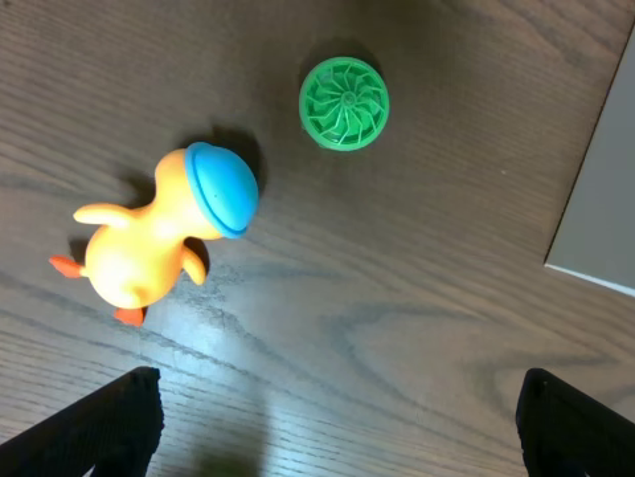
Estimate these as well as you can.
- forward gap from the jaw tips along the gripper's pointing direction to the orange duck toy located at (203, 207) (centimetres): 12.7
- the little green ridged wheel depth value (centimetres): 23.8
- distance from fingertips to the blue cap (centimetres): 14.8
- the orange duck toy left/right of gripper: left
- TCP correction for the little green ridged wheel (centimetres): right by 0.7 / up by 3.7
